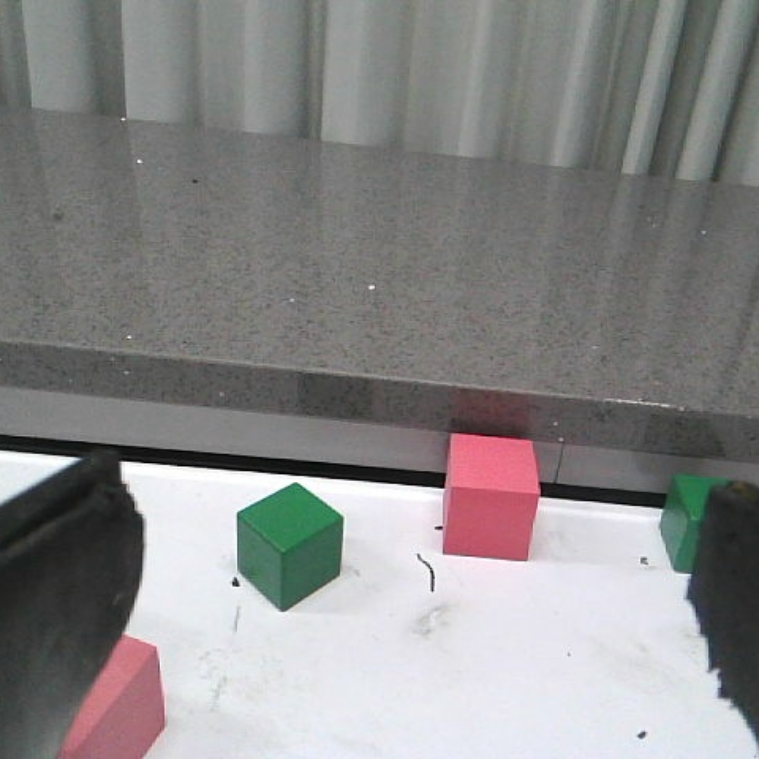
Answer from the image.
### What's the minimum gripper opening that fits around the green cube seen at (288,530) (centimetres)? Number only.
7.2

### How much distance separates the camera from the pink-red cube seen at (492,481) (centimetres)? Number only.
51.0

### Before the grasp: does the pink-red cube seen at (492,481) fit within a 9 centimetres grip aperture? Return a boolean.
true

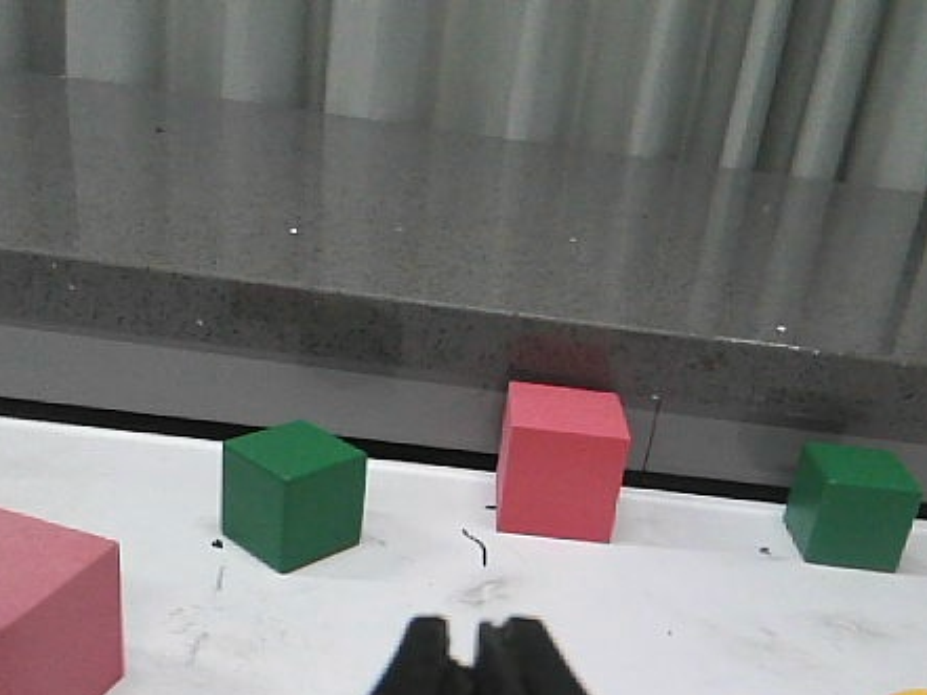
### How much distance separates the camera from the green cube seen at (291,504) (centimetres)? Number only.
45.0

